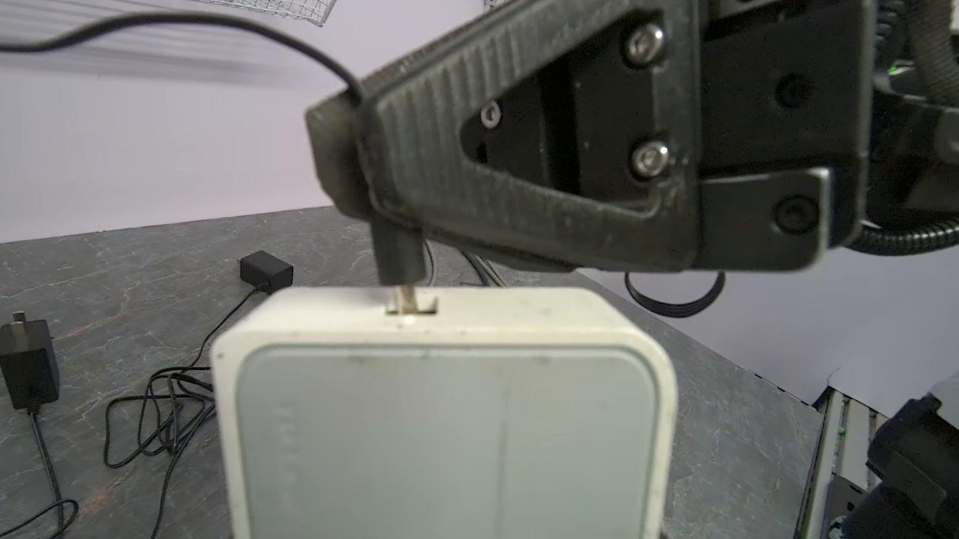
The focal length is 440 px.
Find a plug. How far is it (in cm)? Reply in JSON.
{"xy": [26, 348], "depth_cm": 31.0}
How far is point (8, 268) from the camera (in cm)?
44.7
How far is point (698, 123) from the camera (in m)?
0.094
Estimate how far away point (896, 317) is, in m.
0.567
